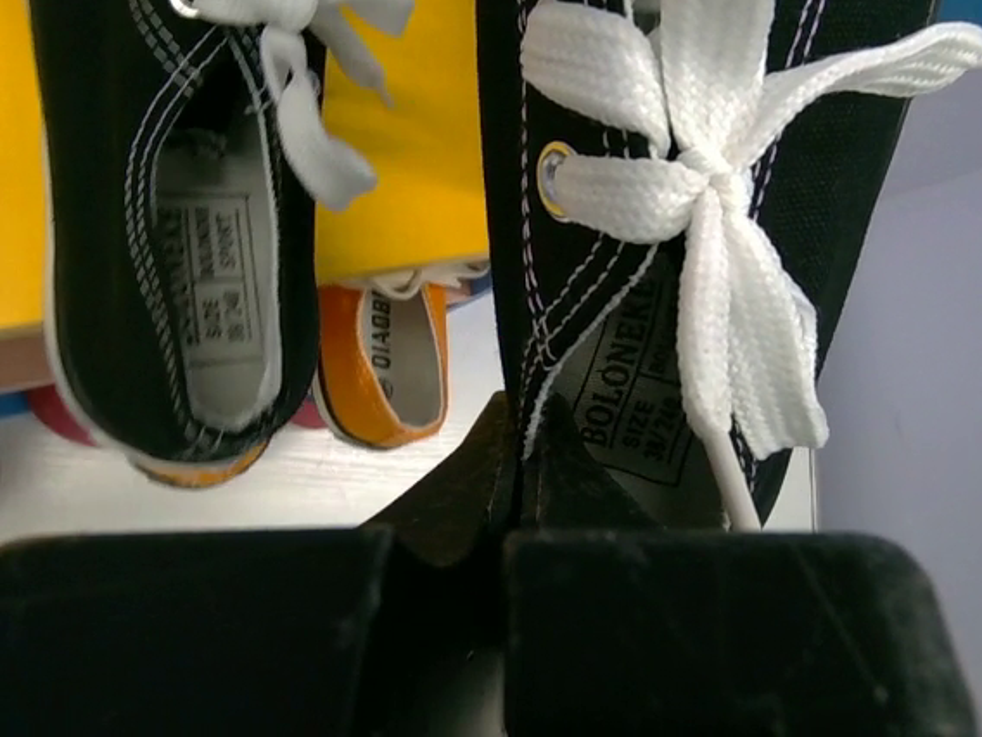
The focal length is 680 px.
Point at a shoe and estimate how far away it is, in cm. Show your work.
Position in the image: (175, 14)
Edges: (50, 200), (374, 173)
Apparent size = √((374 - 50)² + (200 - 173)²) = 325 px
True size ≈ 7.5 cm
Distance from the camera = focal length · true size / apparent size = 680 · 7.5 / 325 = 15.7 cm
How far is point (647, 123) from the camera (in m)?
0.087
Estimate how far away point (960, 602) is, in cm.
64.8
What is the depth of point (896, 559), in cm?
3.3
